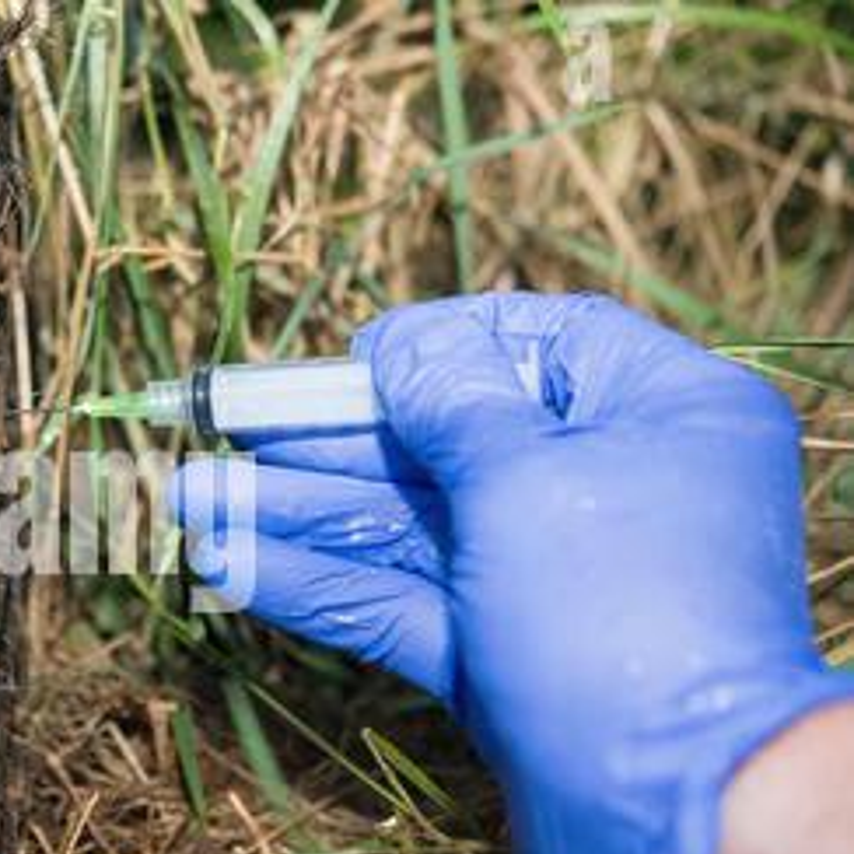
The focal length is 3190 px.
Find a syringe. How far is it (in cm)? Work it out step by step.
Pixel: (250, 397)
Endpoints: (71, 407), (376, 393)
Span in the image = sqrt((376 - 71)^2 + (407 - 393)^2) = 305 px
Real span: about 6.6 cm
Distance from the camera = focal length * real span / span in the image = 3190 * 6.6 / 305 = 69.0 cm
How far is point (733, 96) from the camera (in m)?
0.953
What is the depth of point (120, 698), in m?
0.793
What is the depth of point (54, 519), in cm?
79.1
